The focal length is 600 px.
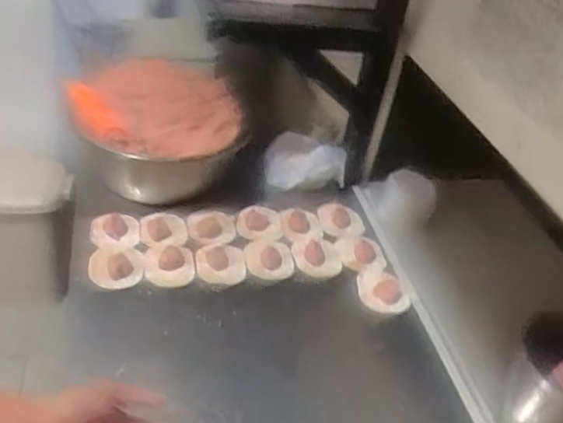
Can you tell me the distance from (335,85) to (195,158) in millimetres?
272

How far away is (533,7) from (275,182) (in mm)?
496

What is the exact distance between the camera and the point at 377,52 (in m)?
0.941

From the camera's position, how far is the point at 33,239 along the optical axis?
1.649 meters

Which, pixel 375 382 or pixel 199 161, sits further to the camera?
pixel 199 161

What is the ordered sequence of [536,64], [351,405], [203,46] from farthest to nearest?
[203,46] → [351,405] → [536,64]

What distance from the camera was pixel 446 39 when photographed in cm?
90.6

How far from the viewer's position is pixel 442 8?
34.56 inches

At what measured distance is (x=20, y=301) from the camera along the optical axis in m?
1.641

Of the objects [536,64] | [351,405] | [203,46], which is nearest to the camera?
[536,64]

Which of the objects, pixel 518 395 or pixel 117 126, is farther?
pixel 117 126

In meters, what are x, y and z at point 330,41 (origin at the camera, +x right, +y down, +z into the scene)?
(0.074, -0.259, 0.909)

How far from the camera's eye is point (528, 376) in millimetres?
656

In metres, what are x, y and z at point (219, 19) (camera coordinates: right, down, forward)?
(-0.096, -0.300, 0.927)

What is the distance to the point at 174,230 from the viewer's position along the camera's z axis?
918 mm

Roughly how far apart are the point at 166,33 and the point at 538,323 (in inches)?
46.50

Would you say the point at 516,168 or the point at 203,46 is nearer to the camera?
the point at 516,168

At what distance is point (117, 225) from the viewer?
0.914m

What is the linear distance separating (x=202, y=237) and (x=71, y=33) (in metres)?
0.808

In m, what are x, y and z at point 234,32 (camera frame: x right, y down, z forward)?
(-0.077, -0.294, 0.976)

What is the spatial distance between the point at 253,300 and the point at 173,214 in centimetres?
21.5

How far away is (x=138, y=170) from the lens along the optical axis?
91.1 cm

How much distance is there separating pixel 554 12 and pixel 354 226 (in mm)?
467
